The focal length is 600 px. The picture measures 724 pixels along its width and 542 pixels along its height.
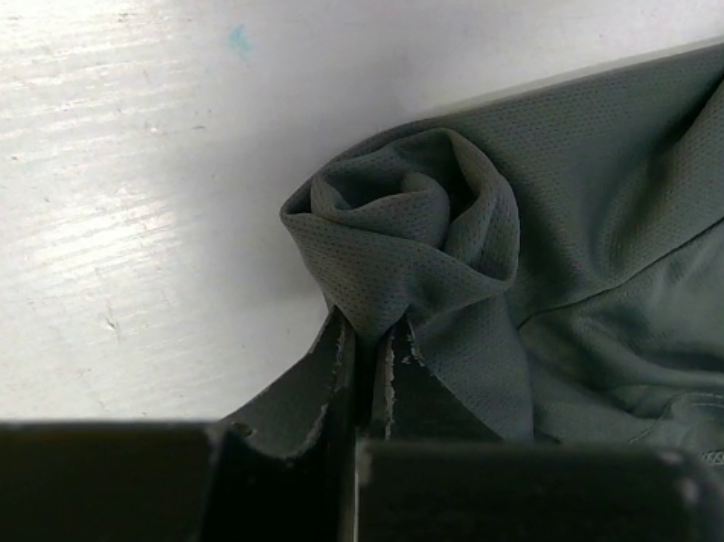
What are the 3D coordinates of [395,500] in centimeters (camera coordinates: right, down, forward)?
(0.2, 1.2, 3.2)

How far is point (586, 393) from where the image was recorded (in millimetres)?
196

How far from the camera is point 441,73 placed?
148 millimetres

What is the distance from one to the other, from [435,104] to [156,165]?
2.78 inches

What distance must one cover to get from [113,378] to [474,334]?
0.334 feet

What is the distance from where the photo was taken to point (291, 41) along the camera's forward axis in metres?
0.138

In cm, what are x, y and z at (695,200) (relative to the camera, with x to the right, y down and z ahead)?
(9.8, -2.1, 16.9)

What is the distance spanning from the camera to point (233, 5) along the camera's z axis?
0.133 metres

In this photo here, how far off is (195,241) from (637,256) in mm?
126

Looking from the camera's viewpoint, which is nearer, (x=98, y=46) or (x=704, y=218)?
(x=98, y=46)

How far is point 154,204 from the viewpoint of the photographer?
150mm

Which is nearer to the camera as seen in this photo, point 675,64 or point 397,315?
point 397,315

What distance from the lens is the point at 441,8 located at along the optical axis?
5.55 inches

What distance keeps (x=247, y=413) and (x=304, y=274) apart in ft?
0.280

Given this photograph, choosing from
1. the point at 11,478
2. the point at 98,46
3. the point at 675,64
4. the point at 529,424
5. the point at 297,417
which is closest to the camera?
the point at 11,478

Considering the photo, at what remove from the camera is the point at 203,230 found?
0.511 ft

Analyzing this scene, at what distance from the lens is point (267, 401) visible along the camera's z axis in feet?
0.292

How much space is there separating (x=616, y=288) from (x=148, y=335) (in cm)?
13.8

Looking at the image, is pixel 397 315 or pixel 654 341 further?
pixel 654 341

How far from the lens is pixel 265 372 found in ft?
0.592

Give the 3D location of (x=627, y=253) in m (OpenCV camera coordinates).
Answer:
(0.080, -0.005, 0.174)

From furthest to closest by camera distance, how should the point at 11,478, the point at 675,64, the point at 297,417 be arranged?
the point at 675,64 > the point at 297,417 > the point at 11,478

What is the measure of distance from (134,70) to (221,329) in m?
0.072
